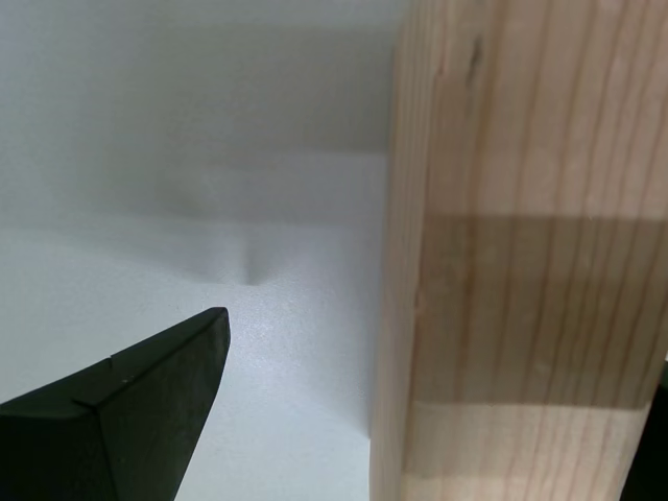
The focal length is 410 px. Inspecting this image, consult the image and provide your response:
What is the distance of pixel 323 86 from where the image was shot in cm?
10.9

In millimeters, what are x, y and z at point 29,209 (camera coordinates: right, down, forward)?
(-98, -13, 126)

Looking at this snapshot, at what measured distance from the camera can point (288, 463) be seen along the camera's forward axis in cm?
15.9

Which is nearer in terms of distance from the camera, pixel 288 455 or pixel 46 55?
pixel 46 55

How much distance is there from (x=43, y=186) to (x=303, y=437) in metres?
0.123

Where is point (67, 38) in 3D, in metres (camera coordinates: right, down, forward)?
(-0.073, -0.057, 0.108)

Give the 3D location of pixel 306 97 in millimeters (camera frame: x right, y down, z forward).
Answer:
(-9, -42, 110)

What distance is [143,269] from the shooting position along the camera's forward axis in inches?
5.20

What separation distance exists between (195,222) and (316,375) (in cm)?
6.6

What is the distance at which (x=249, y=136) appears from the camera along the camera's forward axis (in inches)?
4.50

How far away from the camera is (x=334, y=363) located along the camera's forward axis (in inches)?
5.53

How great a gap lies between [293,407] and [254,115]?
102mm

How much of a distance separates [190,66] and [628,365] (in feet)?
0.384

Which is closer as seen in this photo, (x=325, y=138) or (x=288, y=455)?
(x=325, y=138)

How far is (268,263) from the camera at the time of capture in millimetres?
129

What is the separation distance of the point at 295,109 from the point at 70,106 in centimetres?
6.4

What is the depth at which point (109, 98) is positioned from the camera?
11.3 centimetres

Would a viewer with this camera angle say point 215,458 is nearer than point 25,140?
No

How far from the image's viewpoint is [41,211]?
12.6cm

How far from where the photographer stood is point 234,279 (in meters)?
0.131

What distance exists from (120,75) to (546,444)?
0.130m
